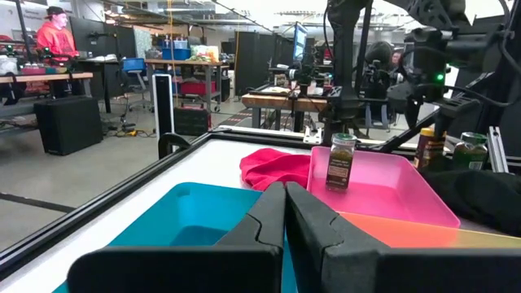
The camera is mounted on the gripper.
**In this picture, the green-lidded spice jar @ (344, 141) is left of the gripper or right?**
Right, that's it.

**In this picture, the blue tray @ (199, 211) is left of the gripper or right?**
Left, that's it.

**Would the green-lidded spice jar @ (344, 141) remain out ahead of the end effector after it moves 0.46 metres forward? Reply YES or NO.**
NO

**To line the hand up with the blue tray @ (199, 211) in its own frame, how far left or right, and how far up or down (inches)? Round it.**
In the gripper frame, pointing the fingers straight at the blue tray @ (199, 211) calls for a shift of 4 inches to the left and 7 inches down.

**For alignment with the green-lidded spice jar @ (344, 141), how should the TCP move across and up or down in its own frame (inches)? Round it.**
Move the gripper 5 inches to the right and 4 inches down.

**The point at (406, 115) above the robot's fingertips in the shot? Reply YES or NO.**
YES.

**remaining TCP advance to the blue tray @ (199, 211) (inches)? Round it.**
Still 10 inches.

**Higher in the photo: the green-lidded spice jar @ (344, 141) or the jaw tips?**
In the photo, the green-lidded spice jar @ (344, 141) appears higher than the jaw tips.

